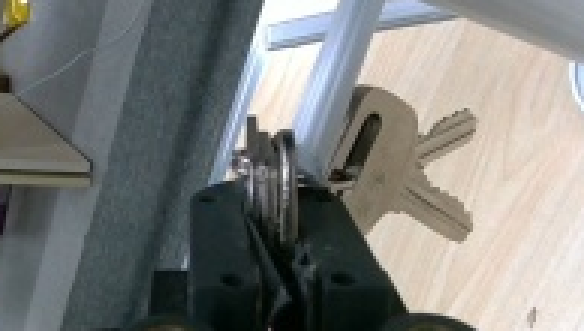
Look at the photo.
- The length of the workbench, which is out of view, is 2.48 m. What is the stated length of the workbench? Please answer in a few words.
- 2.48 m
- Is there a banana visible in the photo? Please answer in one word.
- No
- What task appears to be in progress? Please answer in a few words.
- Gripping a bunch of keys
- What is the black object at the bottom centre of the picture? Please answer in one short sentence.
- It is a black gripper.
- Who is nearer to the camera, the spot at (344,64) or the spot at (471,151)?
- The spot at (344,64) is closest.
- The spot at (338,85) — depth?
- It's 0.4 ft away.
